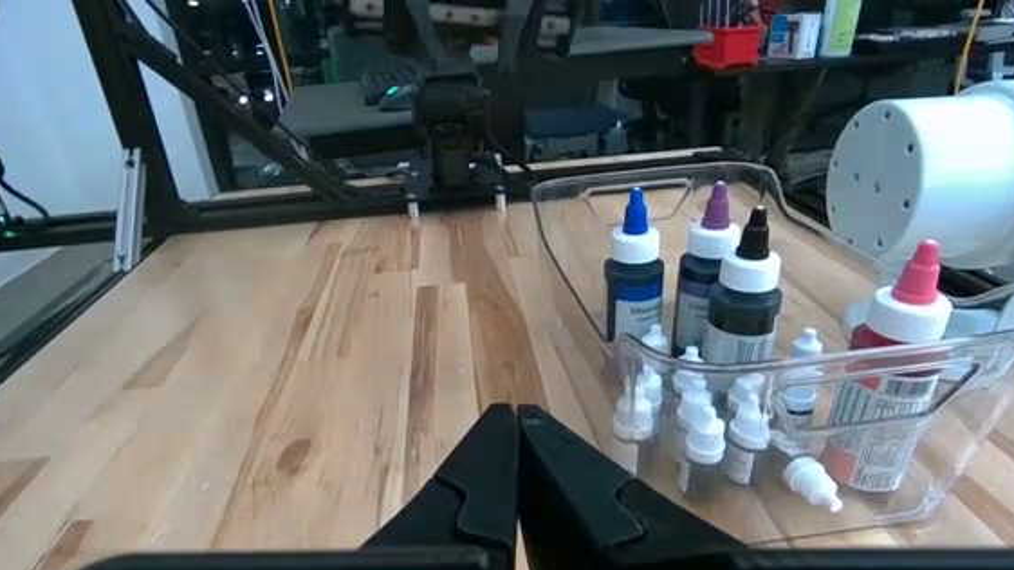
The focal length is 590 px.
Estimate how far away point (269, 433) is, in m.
0.361
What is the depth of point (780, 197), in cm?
63.7
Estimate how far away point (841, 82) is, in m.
2.912
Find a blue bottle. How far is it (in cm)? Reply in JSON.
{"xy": [632, 269], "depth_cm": 29.7}
